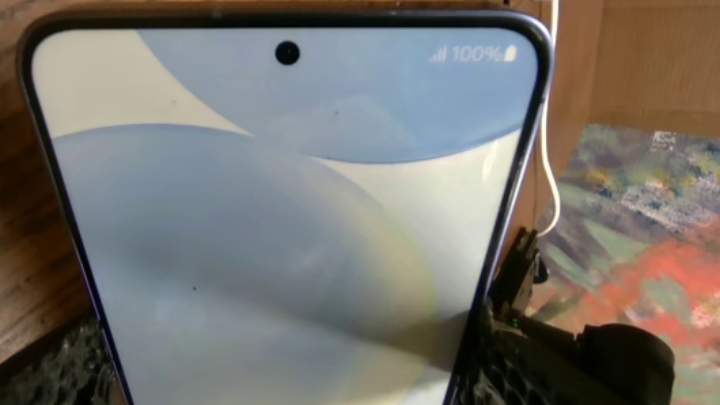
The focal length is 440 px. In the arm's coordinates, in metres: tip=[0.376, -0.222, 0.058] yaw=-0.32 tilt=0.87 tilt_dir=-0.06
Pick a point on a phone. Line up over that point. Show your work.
Phone: pixel (287, 143)
Going straight down, the gripper lands at: (293, 329)
Error right in the image: about -0.015 m
Error up in the image: about 0.045 m
Image right, in the arm's axes = (cos(yaw), sin(yaw)) = (cos(-0.32), sin(-0.32)) = (0.949, -0.315)
Image up, in the arm's axes = (-sin(yaw), cos(yaw)) = (0.315, 0.949)
Move = error right * image right + error up * image up = -0.015 * (0.949, -0.315) + 0.045 * (0.315, 0.949) = (0.000, 0.047) m
Goal = tip + move = (0.376, -0.222) + (0.000, 0.047) = (0.376, -0.175) m
Distance to move = sqrt(0.000^2 + 0.047^2) = 0.047 m
Lined up before moving (within 0.02 m)? 0.047 >= 0.02, so no
